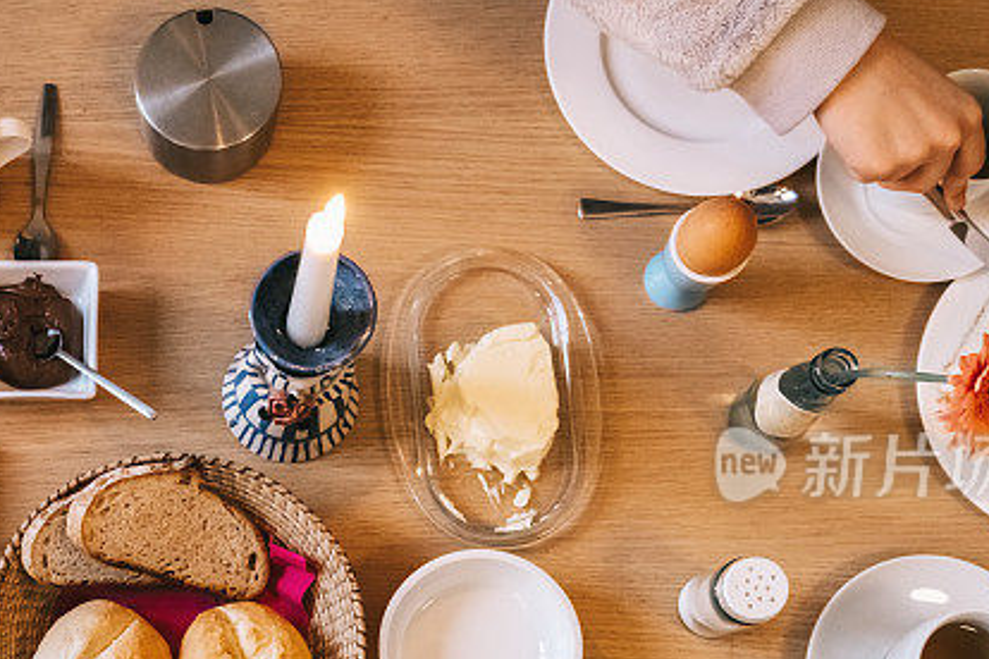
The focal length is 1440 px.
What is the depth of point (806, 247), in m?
0.940
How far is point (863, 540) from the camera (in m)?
0.915
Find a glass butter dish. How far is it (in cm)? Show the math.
Location: (467, 321)
Edges: (474, 249), (512, 547)
Apparent size = √((512 − 474)² + (547 − 249)²) = 300 px
True size ≈ 19.3 cm
Depth = focal length × true size ÷ apparent size = 1440 × 19.3 ÷ 300 = 92.6 cm
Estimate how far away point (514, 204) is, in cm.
94.0
